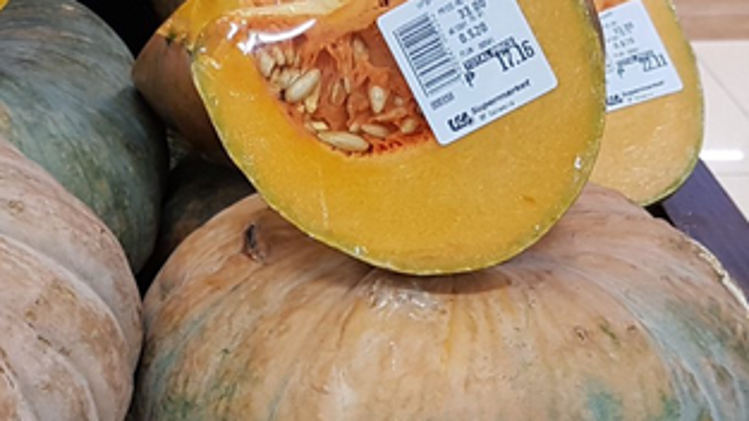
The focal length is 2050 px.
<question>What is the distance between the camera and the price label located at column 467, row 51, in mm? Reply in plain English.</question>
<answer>Its depth is about 779 mm.</answer>
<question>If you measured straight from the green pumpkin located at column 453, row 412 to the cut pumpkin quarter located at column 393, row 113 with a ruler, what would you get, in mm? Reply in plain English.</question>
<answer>Roughly 121 mm.</answer>
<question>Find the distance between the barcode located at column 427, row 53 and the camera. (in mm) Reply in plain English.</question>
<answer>Its depth is about 792 mm.</answer>
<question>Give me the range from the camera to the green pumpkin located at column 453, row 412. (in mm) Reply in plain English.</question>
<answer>That's 775 mm.</answer>
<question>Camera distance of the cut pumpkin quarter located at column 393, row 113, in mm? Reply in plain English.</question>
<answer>It's 805 mm away.</answer>
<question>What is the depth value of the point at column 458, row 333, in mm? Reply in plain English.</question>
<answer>Approximately 789 mm.</answer>
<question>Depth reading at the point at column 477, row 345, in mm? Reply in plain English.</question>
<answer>Roughly 784 mm.</answer>
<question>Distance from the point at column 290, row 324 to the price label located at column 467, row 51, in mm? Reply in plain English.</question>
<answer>The distance is about 127 mm.</answer>
